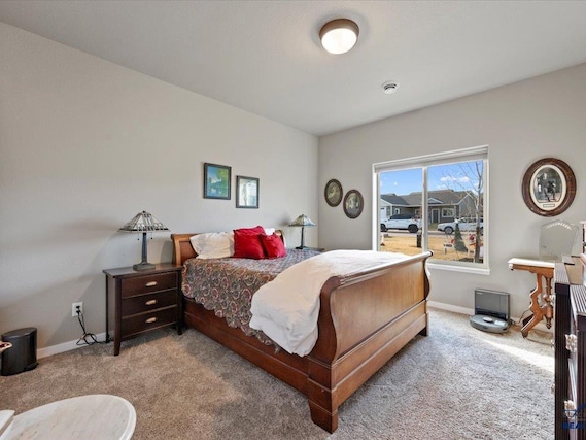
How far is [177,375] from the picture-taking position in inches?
81.8

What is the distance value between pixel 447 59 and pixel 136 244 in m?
3.77

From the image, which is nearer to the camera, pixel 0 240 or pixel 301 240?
pixel 0 240

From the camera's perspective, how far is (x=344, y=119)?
412 centimetres

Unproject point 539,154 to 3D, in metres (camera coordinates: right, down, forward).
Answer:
(2.74, -0.73, 2.78)

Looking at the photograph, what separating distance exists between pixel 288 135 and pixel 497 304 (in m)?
3.86

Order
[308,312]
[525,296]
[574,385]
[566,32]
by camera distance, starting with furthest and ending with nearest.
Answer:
[525,296]
[566,32]
[308,312]
[574,385]

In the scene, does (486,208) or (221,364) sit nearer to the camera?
(221,364)

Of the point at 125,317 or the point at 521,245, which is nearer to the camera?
the point at 125,317

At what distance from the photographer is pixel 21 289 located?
233cm

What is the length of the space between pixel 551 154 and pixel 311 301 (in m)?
3.17

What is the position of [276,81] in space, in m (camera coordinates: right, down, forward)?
(-0.19, -1.62, 3.07)

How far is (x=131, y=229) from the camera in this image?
259 centimetres

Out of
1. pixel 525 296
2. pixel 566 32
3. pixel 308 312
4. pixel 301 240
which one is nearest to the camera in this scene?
pixel 308 312

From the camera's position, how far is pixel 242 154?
12.8 ft

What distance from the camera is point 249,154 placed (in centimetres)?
400

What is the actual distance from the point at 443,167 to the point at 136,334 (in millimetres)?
4207

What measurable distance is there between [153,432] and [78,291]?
68.3 inches

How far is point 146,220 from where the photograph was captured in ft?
8.97

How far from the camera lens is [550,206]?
2.72 metres

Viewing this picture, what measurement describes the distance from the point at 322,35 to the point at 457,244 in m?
3.10

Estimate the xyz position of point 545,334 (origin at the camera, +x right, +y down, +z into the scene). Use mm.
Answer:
(2651, 1199, 2630)

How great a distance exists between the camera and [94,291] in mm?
2670
